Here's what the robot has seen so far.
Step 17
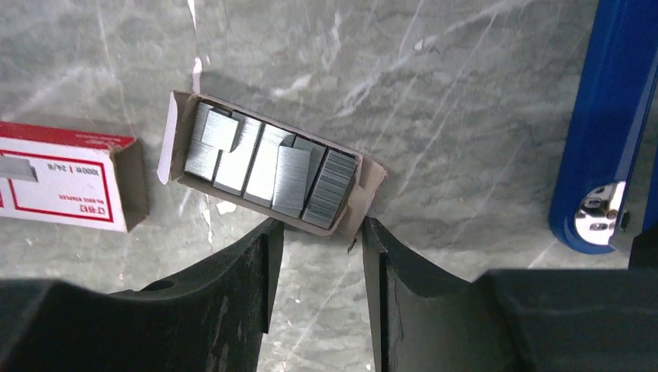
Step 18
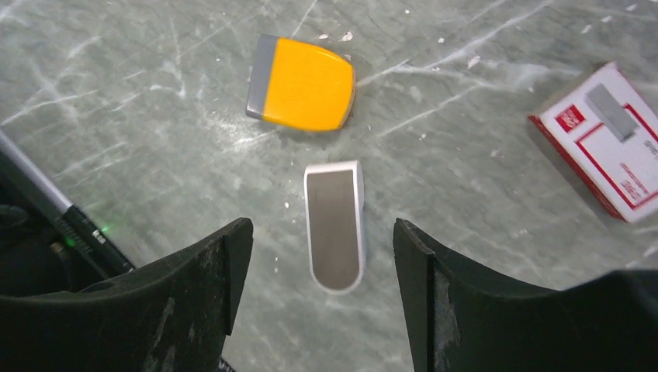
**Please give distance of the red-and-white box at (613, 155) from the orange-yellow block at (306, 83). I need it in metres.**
Roughly 0.149m in a straight line.

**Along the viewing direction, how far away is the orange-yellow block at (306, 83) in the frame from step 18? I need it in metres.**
Looks like 0.170m.

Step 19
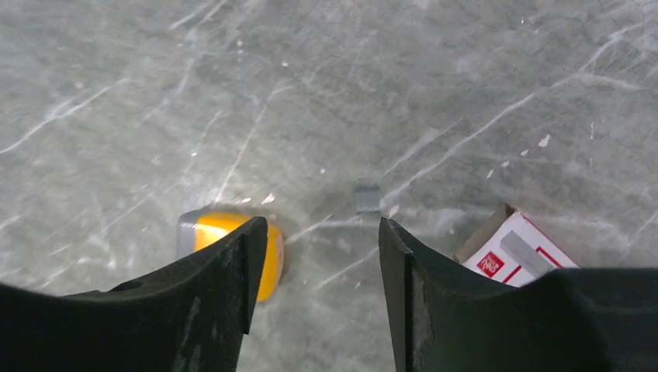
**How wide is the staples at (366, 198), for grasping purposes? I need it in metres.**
Probably around 0.014m.

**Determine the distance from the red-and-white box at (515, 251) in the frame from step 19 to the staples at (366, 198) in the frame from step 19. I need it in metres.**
Around 0.076m.

